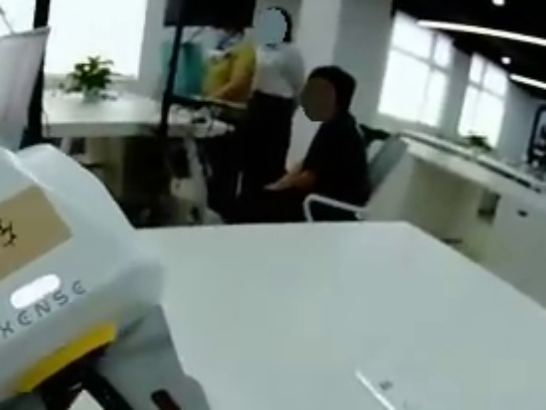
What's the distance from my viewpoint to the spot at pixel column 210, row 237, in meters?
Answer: Approximately 0.765 m
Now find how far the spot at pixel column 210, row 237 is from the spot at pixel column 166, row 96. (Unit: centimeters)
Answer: Approximately 116.9 cm
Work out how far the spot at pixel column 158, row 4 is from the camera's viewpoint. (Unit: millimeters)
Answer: Approximately 3961 mm
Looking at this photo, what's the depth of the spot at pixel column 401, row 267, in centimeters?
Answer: Approximately 81.3 cm
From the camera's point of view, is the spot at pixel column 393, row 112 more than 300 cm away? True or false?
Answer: True
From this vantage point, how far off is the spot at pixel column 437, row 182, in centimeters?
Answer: Approximately 322.9 cm
